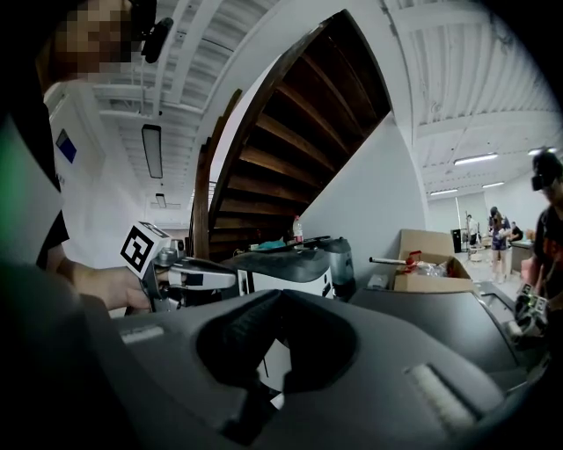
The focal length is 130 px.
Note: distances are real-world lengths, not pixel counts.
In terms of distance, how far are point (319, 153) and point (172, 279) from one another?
1591 millimetres

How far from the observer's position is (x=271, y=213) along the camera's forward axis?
5.629ft

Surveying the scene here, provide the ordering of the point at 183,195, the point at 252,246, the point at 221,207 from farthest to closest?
1. the point at 183,195
2. the point at 221,207
3. the point at 252,246

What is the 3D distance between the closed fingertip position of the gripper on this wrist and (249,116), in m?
1.063

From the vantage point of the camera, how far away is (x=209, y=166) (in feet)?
4.404

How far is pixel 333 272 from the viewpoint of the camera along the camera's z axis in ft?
3.674

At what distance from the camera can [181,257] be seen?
0.691ft

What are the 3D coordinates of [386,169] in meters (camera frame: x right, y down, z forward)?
(1.230, -0.651, 1.245)

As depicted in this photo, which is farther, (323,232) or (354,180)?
(323,232)

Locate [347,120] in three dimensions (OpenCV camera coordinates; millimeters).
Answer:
(677, -1073, 1078)

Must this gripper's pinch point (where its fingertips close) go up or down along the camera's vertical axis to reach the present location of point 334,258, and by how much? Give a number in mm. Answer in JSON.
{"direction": "down", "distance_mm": 257}

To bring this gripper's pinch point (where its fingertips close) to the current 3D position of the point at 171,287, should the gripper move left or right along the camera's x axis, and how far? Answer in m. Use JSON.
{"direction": "left", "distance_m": 0.183}

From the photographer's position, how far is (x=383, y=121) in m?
1.159

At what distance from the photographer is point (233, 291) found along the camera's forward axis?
0.705m

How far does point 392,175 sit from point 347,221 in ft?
2.613

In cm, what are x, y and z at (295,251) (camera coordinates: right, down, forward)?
(7.7, 15.1, 72.7)

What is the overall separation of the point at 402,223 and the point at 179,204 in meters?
6.280

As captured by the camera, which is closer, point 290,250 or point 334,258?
point 290,250

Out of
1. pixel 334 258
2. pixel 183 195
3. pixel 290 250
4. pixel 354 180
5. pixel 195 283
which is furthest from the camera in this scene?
pixel 183 195

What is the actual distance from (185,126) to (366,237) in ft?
8.499

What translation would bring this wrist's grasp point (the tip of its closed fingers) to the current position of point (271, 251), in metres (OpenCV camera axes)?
(-0.051, 0.103, 0.647)

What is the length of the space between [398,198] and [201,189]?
2284 mm

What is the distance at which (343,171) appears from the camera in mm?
1590

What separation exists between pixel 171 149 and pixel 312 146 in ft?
6.839

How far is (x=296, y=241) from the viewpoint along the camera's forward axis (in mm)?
923

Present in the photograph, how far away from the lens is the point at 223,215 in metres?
1.495

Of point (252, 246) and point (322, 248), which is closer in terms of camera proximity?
point (252, 246)
